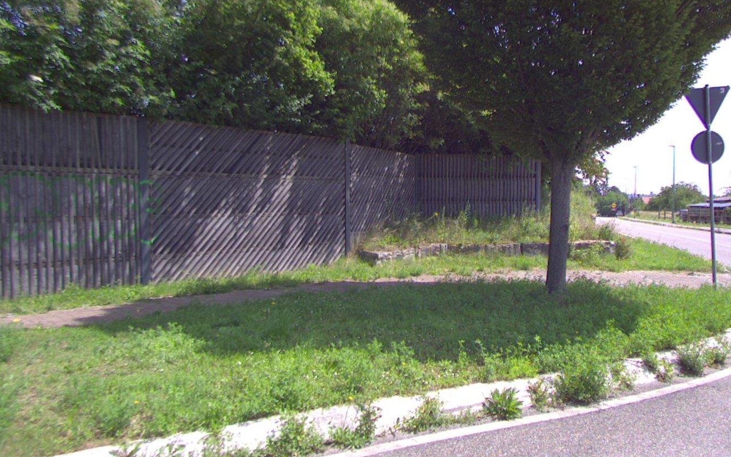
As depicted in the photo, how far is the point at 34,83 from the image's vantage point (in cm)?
866

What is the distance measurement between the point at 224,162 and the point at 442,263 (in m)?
5.90

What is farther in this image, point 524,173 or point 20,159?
point 524,173

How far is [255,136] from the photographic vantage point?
1185 cm

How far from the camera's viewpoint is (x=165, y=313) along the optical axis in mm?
7451

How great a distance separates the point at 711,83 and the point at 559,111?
3964mm

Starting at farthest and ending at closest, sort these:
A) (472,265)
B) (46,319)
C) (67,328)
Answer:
(472,265)
(46,319)
(67,328)

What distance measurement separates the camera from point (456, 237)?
15417 millimetres

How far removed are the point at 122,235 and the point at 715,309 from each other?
9.21 meters

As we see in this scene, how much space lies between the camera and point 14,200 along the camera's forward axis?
891 cm

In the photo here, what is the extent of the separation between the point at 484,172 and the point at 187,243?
9.80 m

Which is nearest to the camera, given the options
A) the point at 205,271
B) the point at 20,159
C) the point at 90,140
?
the point at 20,159

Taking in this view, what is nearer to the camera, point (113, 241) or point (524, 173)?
point (113, 241)

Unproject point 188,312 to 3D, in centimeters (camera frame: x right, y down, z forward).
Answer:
(-226, 104, 728)

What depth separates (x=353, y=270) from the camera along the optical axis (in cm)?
1204

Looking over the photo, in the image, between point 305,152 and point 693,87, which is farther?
point 305,152

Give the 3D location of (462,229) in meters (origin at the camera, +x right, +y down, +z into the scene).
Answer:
(2.79, 0.02, 15.67)

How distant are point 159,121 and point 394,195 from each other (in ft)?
23.7

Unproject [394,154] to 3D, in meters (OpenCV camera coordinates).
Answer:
(0.85, -2.02, 15.81)

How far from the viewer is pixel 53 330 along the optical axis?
638 centimetres

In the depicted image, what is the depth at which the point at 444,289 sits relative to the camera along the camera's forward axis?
9.04 m

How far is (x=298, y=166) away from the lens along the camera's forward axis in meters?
12.7

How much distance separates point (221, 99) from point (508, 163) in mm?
9707
